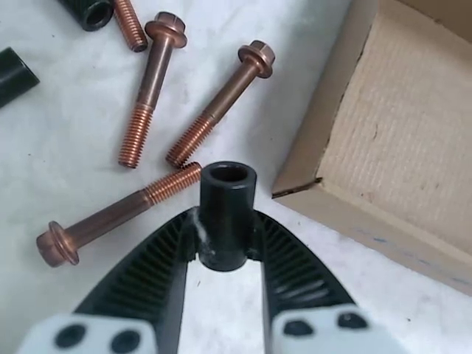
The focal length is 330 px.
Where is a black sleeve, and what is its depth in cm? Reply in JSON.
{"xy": [226, 214], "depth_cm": 11.9}
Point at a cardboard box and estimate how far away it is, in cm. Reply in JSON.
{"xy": [398, 125], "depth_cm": 21.6}
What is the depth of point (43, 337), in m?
0.075
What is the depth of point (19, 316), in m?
0.152
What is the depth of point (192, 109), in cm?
18.7
